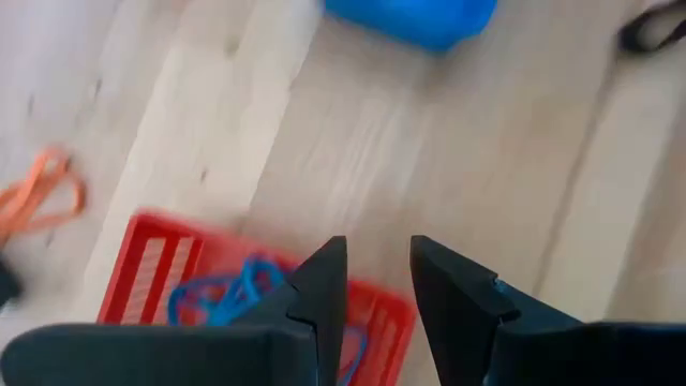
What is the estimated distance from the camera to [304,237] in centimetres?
22.8

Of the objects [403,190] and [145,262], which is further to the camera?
[403,190]

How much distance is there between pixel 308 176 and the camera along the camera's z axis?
229mm

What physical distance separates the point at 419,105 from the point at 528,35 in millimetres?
85

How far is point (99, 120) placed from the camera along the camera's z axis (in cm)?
24.1

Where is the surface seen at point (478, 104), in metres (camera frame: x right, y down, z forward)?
(0.086, -0.060, 0.225)

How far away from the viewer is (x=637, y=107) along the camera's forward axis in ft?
0.716

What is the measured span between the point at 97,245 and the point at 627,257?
348mm

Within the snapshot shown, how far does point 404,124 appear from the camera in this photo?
0.227 m

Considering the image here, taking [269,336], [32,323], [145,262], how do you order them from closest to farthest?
[269,336] → [145,262] → [32,323]

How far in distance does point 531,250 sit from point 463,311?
0.577ft

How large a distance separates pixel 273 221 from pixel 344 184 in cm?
5.3

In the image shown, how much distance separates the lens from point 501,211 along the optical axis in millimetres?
221

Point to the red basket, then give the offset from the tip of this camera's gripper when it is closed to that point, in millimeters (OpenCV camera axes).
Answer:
(150, 269), offset (-121, 23, 87)

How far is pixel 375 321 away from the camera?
0.215 meters

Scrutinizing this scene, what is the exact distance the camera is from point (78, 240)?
0.781ft

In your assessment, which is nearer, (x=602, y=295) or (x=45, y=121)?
(x=602, y=295)

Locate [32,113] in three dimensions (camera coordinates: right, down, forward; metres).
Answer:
(-0.223, -0.059, 0.244)
